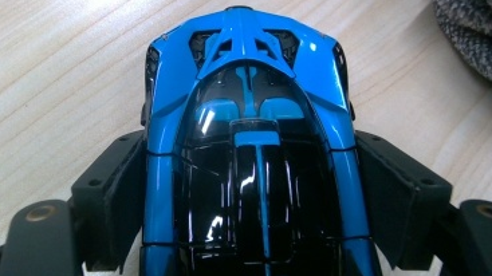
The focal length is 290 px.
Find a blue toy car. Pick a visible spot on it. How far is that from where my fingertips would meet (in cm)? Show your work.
Where the fingertips would meet: at (243, 150), depth ≈ 11.4 cm
Blue toy car: at (256, 227), depth ≈ 7.0 cm
Ahead = object depth - fingertip depth = 7.0 - 11.4 = -4.4 cm
Right of the fingertips ≈ 0.0 cm
Down from the fingertips ≈ 1.5 cm
Total distance = √(ahead² + right² + down²) = √((-4.4)² + 0.0² + 1.5²) = 4.6 cm
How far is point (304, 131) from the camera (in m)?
0.079
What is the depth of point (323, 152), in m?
0.078
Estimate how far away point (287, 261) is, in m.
0.068
